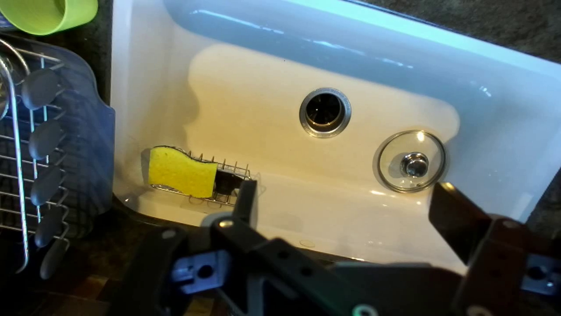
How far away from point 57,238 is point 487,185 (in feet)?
2.59

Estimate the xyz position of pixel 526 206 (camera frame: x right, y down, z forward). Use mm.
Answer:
(434, 83, 575)

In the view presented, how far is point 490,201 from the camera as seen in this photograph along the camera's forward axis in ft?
2.12

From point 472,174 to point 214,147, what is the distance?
576mm

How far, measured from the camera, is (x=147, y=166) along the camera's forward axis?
0.58 m

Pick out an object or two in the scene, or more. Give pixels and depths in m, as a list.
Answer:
- sink [263, 109]: 0.695 m

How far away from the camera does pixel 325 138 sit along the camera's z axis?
724mm

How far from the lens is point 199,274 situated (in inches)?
4.49

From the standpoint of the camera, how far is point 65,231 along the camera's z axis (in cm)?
50.3

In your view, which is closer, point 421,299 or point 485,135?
point 421,299

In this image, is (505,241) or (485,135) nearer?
(505,241)

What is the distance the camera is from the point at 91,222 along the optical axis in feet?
1.73

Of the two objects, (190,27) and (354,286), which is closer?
(354,286)

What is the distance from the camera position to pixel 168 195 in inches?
23.04

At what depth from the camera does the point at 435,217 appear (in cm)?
15.6

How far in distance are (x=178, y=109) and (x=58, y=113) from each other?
253 millimetres

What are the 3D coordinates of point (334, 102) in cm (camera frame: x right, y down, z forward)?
(11.0, -12.1, 69.0)

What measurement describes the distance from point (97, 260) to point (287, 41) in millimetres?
539
